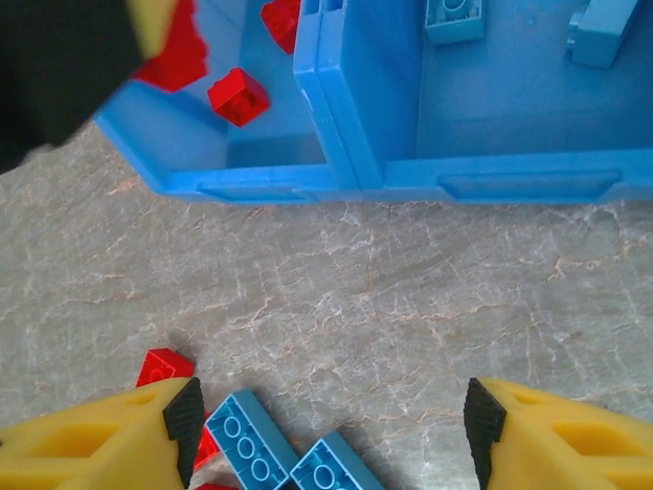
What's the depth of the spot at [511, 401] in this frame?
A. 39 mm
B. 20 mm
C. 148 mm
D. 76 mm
D.
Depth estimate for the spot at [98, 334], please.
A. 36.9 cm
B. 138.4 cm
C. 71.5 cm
A.
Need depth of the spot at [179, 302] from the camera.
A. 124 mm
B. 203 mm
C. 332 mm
C.
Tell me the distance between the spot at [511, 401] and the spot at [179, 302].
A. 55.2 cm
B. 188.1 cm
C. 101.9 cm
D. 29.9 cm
D.
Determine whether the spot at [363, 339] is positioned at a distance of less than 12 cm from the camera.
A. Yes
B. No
B.
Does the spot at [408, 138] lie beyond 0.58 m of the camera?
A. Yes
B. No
B.
